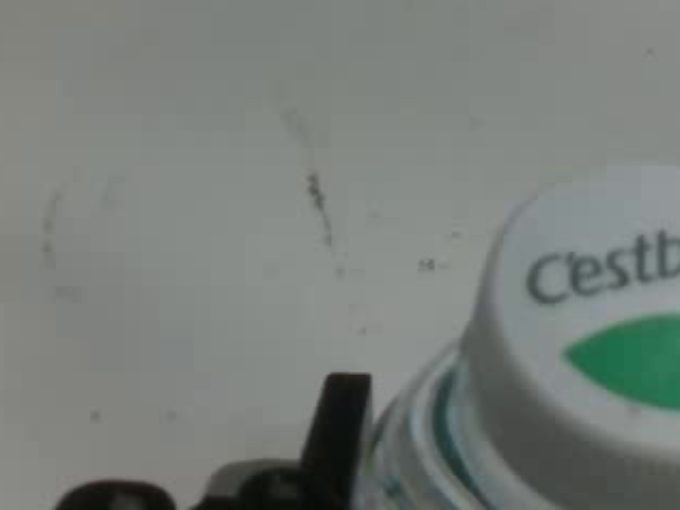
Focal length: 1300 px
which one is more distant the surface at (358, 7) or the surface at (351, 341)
the surface at (358, 7)
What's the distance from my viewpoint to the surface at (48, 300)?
537 mm
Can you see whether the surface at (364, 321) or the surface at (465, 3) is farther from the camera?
the surface at (465, 3)
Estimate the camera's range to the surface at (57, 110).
589 mm
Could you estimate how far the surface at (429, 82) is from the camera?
594 mm
